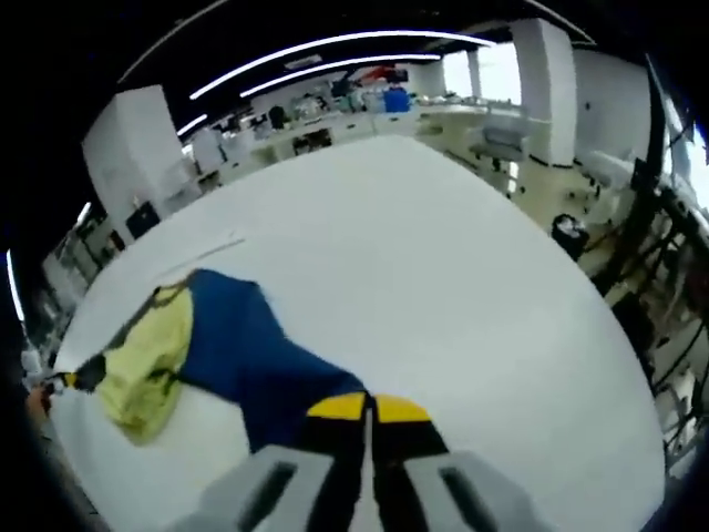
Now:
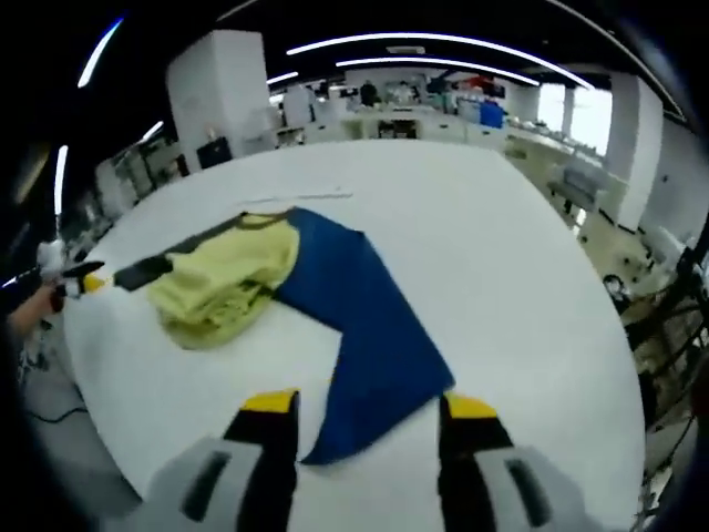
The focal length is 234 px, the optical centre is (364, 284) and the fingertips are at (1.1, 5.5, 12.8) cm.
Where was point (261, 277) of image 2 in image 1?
[165, 363]
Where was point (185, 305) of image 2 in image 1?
[118, 407]
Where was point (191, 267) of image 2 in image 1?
[115, 368]
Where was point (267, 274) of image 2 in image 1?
[169, 358]
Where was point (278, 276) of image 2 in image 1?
[179, 357]
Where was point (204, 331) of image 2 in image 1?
[140, 428]
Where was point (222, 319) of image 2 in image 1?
[145, 415]
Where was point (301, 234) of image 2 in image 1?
[195, 303]
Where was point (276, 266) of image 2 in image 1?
[175, 347]
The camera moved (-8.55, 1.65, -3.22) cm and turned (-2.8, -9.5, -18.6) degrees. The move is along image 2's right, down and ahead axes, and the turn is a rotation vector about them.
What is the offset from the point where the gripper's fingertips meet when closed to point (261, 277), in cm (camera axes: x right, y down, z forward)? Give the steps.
Match in image 1: (165, 363)
Lens distortion: too large to triangulate
Estimated depth ≈ 24.1 cm
Right of the camera ≈ -11.3 cm
Down from the camera ≈ -0.7 cm
From the fingertips = (right, down, depth) - fingertips = (-11.3, -0.7, 24.1) - (1.1, 5.5, 12.8) = (-12.4, -6.2, 11.3) cm
Between the fingers? no
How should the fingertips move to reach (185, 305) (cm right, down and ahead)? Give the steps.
Match in image 1: (118, 407)
Lens distortion: too large to triangulate
Estimated depth ≈ 19.9 cm
Right of the camera ≈ -19.5 cm
Down from the camera ≈ 2.3 cm
From the fingertips = (right, down, depth) - fingertips = (-19.5, 2.3, 19.9) - (1.1, 5.5, 12.8) = (-20.6, -3.2, 7.1) cm
Between the fingers? no
